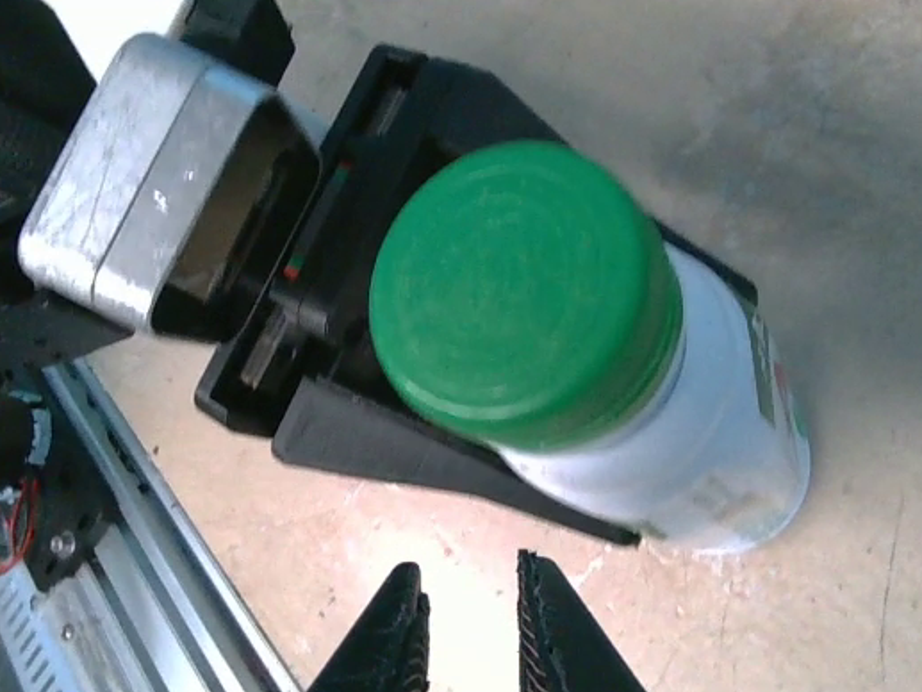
what's the forward distance to the green cap from the fingertips along the tool axis
(in centimeters) Just the number.
0.9
To get my fingers lined up with the green cap, which way and how far do I move sideways in centimeters?
0.6 right
